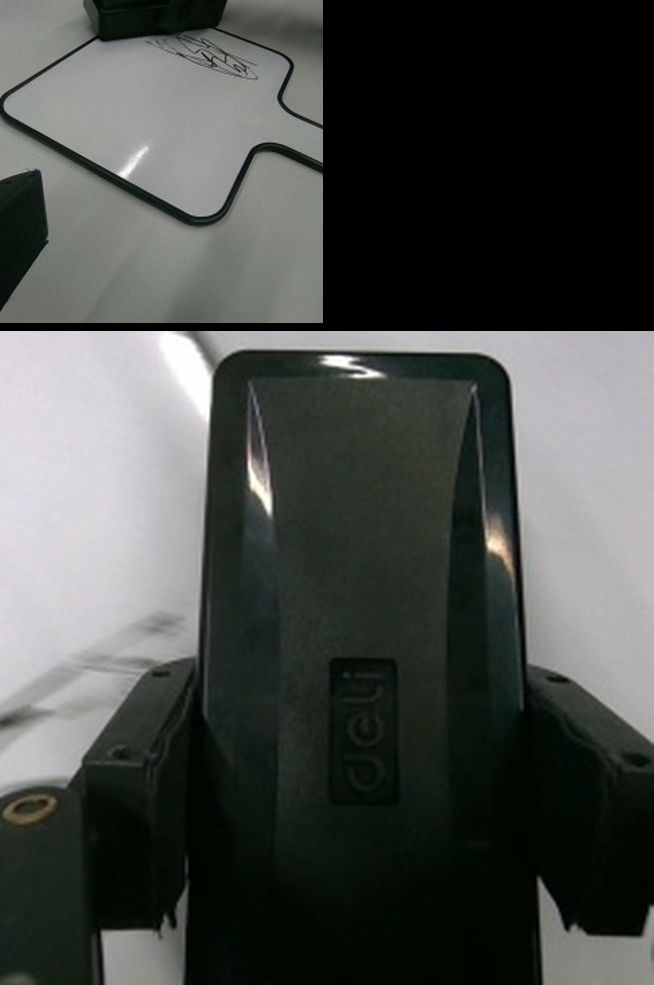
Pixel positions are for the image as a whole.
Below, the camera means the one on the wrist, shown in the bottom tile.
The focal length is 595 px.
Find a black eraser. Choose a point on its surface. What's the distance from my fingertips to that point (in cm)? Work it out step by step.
Where the fingertips would meet: pixel (337, 691), depth ≈ 11.2 cm
Black eraser: pixel (355, 659), depth ≈ 7.6 cm
Forward = object depth - fingertip depth = 7.6 - 11.2 = -3.6 cm
Right of the fingertips ≈ 0.0 cm
Down from the fingertips ≈ -0.6 cm
Straight-line distance = √(forward² + right² + down²) = √((-3.6)² + 0.0² + (-0.6)²) = 3.6 cm
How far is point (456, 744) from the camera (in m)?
0.075
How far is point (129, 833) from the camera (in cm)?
6.3
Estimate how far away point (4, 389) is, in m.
0.123
